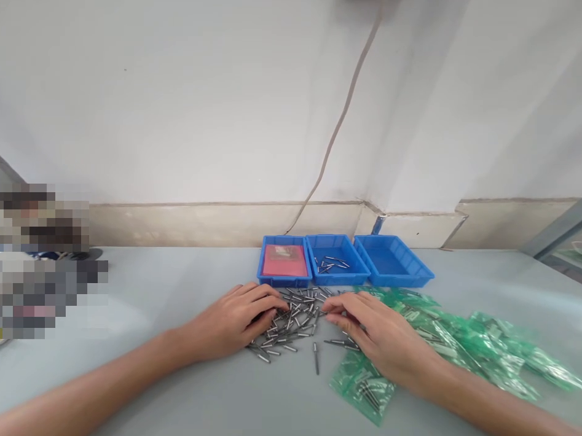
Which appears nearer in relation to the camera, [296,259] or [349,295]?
[349,295]

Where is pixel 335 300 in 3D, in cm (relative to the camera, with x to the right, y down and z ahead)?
(5.9, 14.9, 27.2)

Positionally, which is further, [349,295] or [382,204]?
[382,204]

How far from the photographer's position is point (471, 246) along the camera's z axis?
0.66 meters

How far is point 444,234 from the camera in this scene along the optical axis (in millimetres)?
487

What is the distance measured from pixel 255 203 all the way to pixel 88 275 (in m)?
0.40

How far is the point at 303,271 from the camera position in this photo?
1.180ft

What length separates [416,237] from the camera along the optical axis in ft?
1.59

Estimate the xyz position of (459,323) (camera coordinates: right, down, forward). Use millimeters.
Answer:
(246, 206, 311)

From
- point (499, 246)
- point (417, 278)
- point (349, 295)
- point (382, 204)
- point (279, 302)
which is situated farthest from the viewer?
point (499, 246)

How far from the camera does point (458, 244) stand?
65.0 centimetres

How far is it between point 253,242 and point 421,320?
0.40 metres

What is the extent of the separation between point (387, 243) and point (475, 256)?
0.23 meters

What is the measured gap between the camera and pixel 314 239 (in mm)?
470

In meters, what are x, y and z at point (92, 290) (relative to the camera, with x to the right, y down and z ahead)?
(-0.394, 0.192, 0.356)

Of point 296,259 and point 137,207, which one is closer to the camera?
point 296,259

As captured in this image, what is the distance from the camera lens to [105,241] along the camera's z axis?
1.788 feet

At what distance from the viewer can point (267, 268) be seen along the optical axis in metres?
0.35

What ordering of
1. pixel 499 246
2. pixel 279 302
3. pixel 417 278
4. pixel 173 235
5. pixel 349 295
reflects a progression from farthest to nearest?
pixel 499 246 → pixel 173 235 → pixel 417 278 → pixel 279 302 → pixel 349 295

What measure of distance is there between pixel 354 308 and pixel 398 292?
0.16 meters

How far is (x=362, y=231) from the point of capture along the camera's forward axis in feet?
1.76

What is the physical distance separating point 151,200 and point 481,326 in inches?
28.65

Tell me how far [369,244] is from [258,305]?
0.31m
